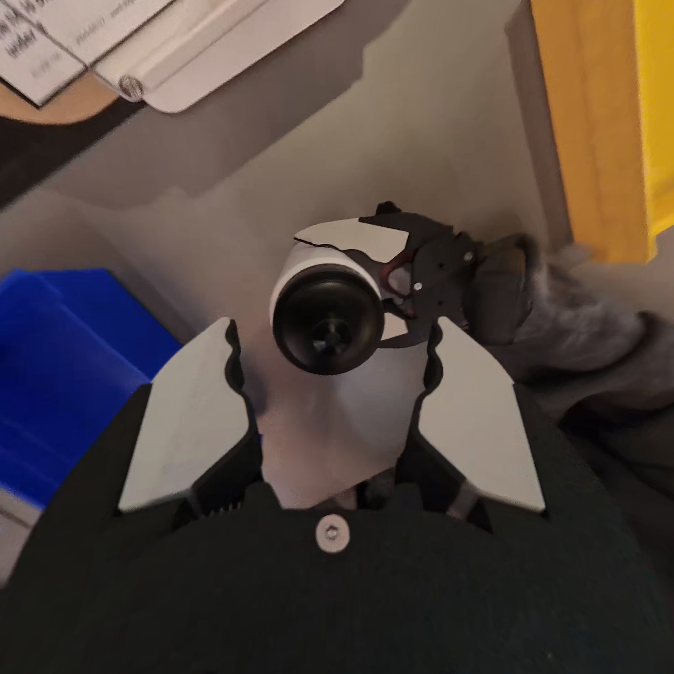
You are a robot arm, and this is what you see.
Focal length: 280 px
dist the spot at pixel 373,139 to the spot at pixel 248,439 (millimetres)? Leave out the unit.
337

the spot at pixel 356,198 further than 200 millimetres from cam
yes

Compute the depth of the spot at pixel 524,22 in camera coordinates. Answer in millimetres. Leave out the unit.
277

